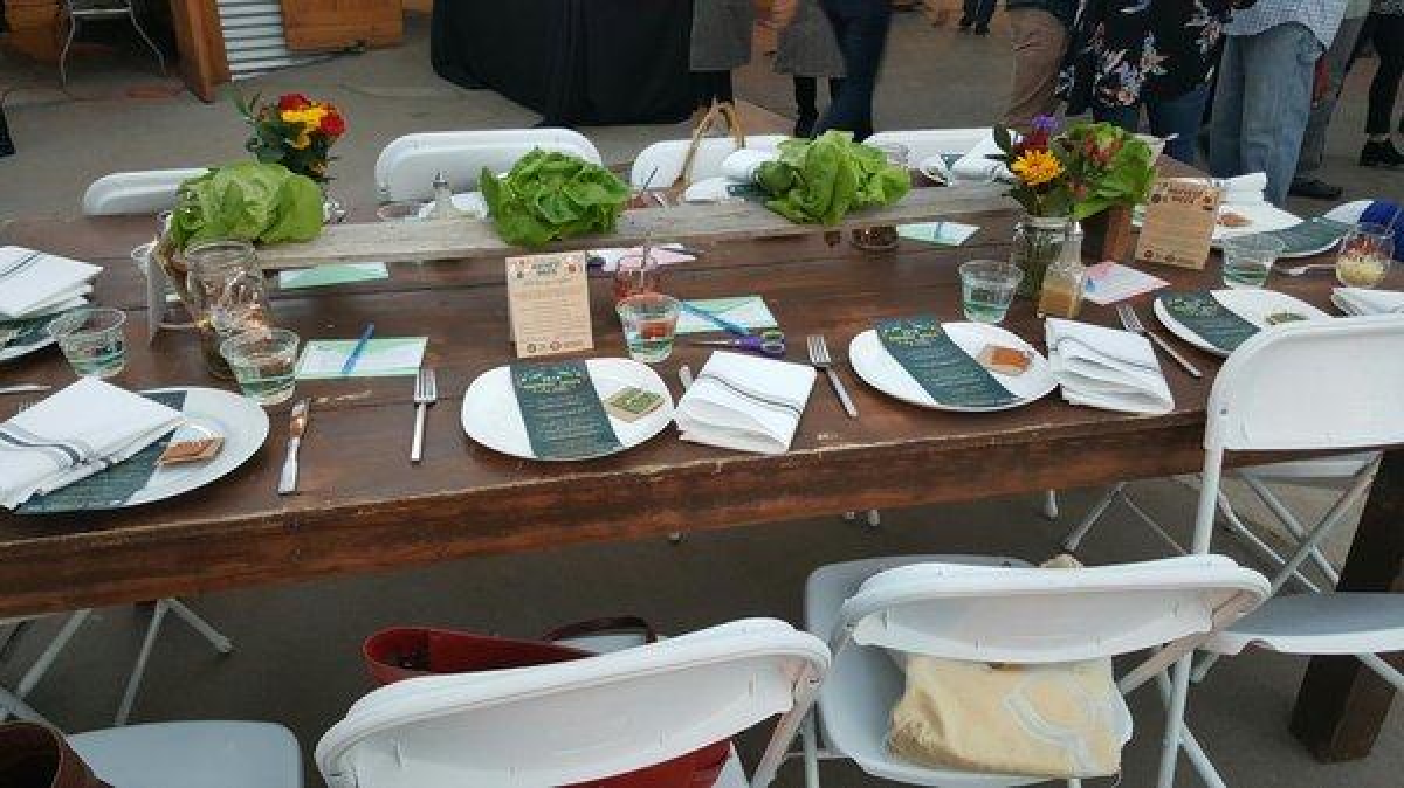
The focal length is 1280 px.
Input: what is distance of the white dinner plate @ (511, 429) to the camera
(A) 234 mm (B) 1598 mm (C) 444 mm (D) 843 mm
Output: (B)
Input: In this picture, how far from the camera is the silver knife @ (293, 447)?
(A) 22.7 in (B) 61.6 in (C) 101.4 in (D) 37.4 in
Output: (B)
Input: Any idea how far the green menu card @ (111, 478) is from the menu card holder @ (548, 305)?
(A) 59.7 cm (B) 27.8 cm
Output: (A)
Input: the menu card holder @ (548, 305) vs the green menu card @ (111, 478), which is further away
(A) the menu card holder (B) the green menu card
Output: (A)
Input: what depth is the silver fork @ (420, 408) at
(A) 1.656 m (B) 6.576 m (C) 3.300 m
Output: (A)
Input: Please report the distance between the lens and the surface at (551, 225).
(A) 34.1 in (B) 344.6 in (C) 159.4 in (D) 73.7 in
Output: (D)
